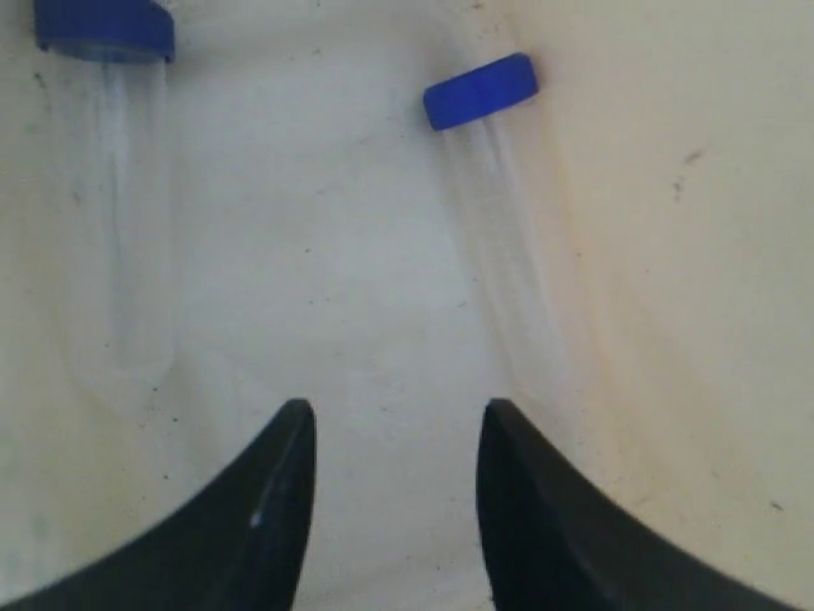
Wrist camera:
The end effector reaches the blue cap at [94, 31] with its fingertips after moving 0.08 m left, 0.07 m up and 0.07 m forward.
